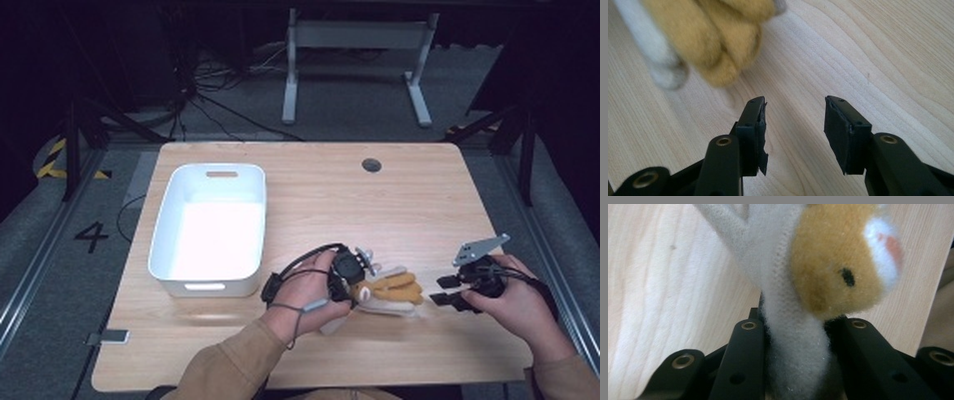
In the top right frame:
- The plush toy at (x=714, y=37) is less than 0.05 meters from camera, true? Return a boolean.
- false
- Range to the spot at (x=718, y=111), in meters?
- about 0.15 meters
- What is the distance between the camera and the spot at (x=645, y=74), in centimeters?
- about 16 centimeters
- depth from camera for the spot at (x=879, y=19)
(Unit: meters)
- about 0.16 meters
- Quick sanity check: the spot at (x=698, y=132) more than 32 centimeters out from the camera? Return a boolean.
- false
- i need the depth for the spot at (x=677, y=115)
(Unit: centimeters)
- about 15 centimeters
